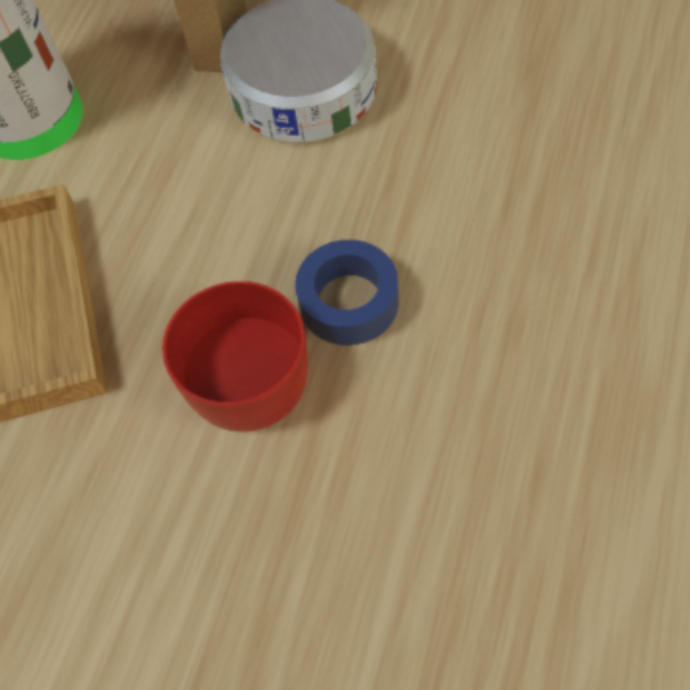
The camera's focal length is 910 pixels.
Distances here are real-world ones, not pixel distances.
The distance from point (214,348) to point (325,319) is 0.06 metres.
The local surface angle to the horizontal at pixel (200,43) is 90°.
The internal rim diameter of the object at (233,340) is 0.06 metres.
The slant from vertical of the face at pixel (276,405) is 4°.
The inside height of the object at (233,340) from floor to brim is 0.03 metres.
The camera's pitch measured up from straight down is 29°.
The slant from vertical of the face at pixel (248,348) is 90°.
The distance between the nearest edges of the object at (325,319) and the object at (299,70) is 0.08 metres.
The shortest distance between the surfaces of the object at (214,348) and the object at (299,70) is 0.11 metres.
